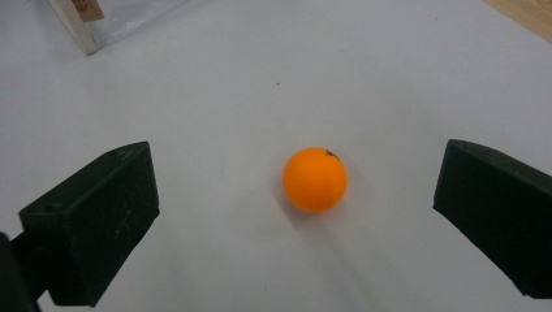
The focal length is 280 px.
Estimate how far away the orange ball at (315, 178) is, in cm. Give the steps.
Physical size ≈ 3.8 cm
Edge pixels: (315, 147), (315, 211)
Size in pixels = 211 - 147 = 64 px
Distance = focal length × physical size / size in pixels = 280 × 3.8 / 64 = 16.6 cm
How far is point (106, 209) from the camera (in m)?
0.064
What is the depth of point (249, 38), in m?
0.263
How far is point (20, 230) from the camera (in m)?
0.193
